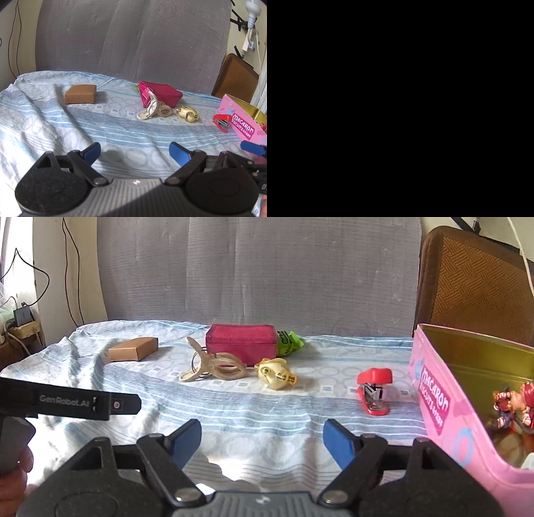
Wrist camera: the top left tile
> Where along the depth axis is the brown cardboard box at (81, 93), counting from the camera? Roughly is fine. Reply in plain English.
The estimated depth of the brown cardboard box at (81, 93) from the camera is 24 cm.
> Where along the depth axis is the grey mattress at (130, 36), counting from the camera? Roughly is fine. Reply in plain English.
The estimated depth of the grey mattress at (130, 36) from the camera is 35 cm.
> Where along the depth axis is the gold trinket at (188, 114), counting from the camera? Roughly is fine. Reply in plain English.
The estimated depth of the gold trinket at (188, 114) from the camera is 27 cm.
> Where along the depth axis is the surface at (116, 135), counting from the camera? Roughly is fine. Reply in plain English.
The estimated depth of the surface at (116, 135) from the camera is 19 cm.
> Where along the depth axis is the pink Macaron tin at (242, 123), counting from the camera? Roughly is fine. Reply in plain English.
The estimated depth of the pink Macaron tin at (242, 123) from the camera is 26 cm.
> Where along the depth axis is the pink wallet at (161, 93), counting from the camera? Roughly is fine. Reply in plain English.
The estimated depth of the pink wallet at (161, 93) from the camera is 28 cm.
